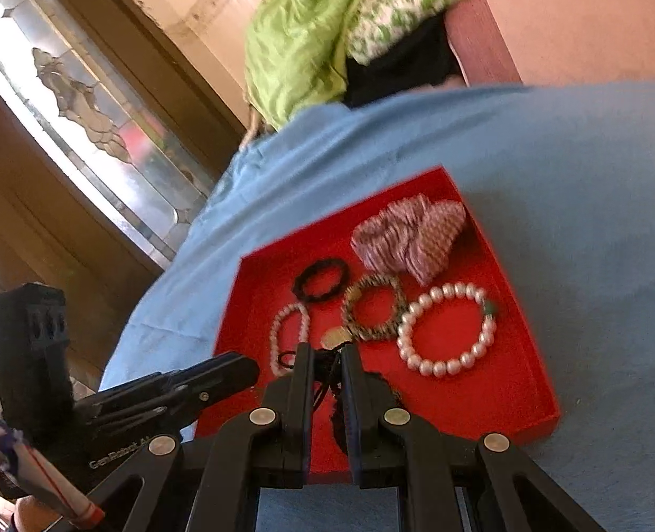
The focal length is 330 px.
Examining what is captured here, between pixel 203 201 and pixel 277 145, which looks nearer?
pixel 277 145

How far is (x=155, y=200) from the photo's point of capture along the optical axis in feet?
3.08

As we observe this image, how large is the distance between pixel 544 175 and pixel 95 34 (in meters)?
1.30

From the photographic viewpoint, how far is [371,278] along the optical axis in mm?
266

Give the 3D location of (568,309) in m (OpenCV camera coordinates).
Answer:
(0.152, 0.027, 0.162)

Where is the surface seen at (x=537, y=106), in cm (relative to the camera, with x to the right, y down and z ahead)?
(27.3, -20.7, 31.8)

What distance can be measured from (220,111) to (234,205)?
695 millimetres

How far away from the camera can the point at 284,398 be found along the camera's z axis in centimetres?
9.0

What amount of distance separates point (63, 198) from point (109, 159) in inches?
7.70

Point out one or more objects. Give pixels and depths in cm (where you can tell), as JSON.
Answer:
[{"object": "pearl bracelet", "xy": [445, 327]}, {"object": "black cord", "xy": [326, 380]}, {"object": "red tray", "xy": [487, 406], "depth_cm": 15.6}]

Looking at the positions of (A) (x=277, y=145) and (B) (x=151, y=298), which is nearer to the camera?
(B) (x=151, y=298)

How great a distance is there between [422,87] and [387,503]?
609 millimetres

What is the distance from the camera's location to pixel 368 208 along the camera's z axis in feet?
1.03

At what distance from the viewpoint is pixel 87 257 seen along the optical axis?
2.524 ft

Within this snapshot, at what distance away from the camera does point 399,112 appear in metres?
0.46

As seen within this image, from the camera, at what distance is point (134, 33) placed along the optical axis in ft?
2.55

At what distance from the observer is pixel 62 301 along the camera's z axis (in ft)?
0.57

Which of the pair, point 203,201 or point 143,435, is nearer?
point 143,435
